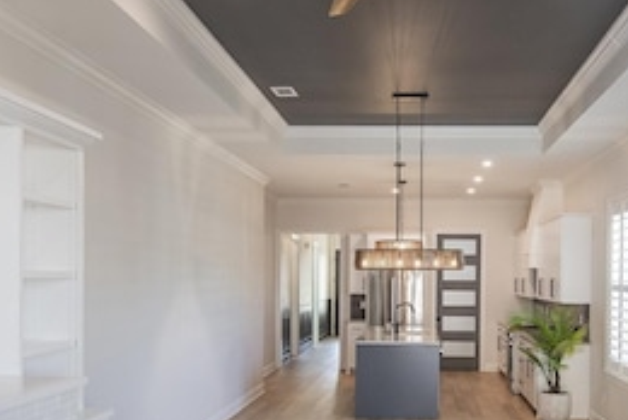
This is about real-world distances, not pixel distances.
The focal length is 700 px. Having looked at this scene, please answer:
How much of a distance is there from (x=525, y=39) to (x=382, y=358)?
3850mm

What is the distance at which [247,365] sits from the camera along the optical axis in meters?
8.11

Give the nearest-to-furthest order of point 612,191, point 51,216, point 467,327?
1. point 51,216
2. point 612,191
3. point 467,327

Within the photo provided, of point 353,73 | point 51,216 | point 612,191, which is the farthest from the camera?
point 612,191

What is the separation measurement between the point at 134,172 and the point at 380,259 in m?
2.76

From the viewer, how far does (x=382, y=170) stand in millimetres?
7996

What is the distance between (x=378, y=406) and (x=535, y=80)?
12.2ft

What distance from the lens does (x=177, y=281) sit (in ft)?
19.2

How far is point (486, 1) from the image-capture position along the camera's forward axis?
3.91 m

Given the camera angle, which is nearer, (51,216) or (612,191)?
(51,216)

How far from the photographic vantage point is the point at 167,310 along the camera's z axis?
18.5 ft

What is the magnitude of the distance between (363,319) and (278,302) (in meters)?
1.86

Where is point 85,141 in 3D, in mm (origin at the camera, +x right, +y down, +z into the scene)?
(-1066, -306, 3566)

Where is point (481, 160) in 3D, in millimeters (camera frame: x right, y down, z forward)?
(1774, -496, 7261)

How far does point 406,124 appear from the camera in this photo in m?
6.82

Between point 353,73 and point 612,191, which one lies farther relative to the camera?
point 612,191

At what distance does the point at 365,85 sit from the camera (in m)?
5.59

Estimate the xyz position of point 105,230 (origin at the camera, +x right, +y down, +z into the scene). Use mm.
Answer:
(-1281, 154, 4591)

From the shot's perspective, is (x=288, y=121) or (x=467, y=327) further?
(x=467, y=327)

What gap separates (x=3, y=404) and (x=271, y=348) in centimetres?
799

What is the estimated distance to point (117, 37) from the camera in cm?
390

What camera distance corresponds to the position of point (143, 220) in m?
5.20

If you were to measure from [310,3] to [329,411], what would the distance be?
488 cm
